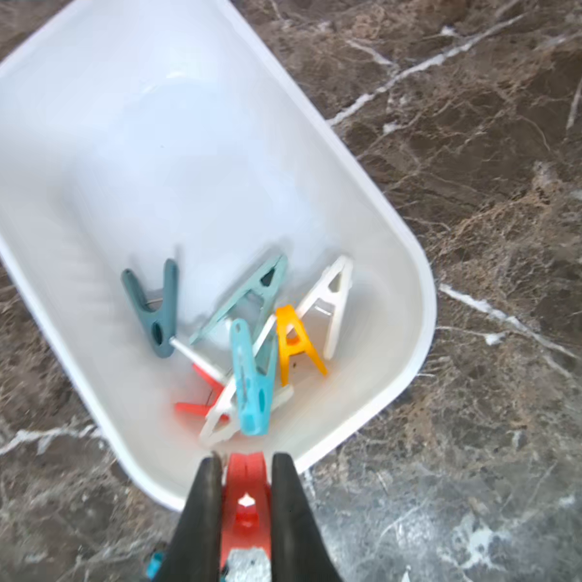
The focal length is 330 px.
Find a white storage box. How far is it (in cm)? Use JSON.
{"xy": [146, 144], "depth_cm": 23.0}
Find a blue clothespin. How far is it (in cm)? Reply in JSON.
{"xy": [252, 382], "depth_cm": 17.0}
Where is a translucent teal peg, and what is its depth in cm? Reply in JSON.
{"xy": [265, 280], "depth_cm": 20.7}
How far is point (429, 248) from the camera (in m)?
0.21
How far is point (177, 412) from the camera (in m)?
0.20
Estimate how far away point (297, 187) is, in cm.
21.0
